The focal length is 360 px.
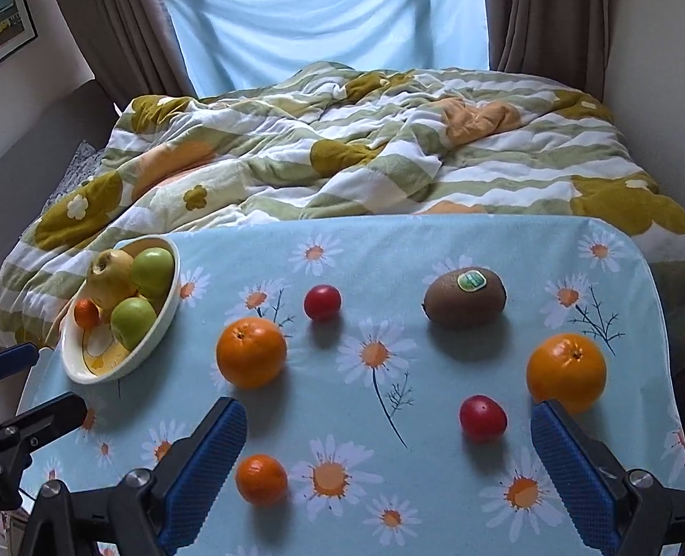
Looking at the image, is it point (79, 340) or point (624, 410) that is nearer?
point (624, 410)

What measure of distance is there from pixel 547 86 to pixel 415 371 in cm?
109.7

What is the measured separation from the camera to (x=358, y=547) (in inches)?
7.36

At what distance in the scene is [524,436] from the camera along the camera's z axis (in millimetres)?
207

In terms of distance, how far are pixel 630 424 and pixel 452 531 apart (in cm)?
15.6

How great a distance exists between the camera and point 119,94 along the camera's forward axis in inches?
50.93

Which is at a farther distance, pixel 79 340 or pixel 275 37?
pixel 275 37

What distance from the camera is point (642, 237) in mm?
374

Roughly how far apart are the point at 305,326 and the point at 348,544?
0.602 feet

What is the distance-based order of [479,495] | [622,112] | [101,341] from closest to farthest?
1. [479,495]
2. [101,341]
3. [622,112]

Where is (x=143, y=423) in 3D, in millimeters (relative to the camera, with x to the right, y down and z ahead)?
(-196, 133, 284)

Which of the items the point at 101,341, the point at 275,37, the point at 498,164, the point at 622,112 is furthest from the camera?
the point at 275,37

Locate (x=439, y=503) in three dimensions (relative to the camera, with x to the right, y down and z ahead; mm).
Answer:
(60, 148, 195)

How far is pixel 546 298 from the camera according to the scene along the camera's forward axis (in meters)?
0.271

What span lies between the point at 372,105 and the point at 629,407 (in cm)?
99.5

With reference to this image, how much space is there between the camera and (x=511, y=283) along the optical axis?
289 millimetres

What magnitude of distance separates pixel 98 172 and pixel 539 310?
1279 millimetres

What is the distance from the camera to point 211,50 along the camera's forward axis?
1326mm

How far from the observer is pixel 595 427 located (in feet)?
0.631

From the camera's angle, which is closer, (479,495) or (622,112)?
(479,495)

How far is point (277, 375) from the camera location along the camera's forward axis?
0.286 metres

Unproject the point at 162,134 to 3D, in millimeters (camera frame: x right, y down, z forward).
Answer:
(-577, -456, 961)

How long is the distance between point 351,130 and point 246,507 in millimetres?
879
